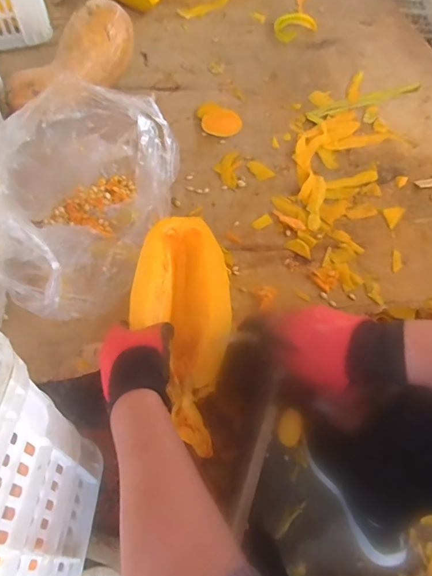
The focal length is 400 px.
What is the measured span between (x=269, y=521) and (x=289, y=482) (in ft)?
0.269

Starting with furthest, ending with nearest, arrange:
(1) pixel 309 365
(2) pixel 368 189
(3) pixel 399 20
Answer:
(3) pixel 399 20
(2) pixel 368 189
(1) pixel 309 365

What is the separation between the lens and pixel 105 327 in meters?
0.526

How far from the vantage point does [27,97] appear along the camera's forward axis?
25.67 inches

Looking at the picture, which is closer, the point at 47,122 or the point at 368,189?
the point at 47,122

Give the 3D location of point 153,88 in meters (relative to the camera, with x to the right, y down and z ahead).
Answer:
(-0.126, -0.399, 0.808)

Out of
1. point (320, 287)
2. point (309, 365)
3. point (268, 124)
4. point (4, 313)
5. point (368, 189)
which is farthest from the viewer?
point (268, 124)

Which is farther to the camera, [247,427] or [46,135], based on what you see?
[247,427]

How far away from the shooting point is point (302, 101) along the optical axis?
79.4 cm

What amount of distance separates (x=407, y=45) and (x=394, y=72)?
0.425ft

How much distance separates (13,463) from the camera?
0.305 m

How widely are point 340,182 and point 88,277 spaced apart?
1.456 feet

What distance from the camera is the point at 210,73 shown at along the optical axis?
0.830m

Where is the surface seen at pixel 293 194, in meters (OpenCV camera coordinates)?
(0.130, -0.156, 0.681)

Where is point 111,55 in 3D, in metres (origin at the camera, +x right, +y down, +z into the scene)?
(-0.185, -0.409, 0.714)

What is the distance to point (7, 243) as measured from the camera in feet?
1.391

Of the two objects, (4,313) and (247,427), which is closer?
(4,313)

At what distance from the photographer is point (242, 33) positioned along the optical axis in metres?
0.923

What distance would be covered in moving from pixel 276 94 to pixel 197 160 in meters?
0.246

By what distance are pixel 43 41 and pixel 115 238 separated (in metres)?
0.571

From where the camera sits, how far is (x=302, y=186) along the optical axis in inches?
26.95

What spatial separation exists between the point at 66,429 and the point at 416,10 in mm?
1313

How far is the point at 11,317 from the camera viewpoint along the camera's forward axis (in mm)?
526
